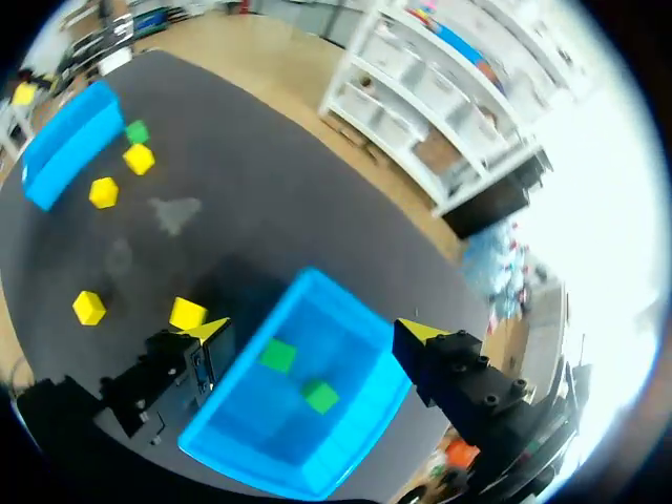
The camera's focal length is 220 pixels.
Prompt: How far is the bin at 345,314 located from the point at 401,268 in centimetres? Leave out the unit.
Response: 14.2

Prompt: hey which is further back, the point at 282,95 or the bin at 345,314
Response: point at 282,95

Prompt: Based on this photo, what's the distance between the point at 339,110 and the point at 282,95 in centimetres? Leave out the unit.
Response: 48.0

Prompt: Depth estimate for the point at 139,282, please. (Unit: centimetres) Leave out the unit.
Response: 19.6

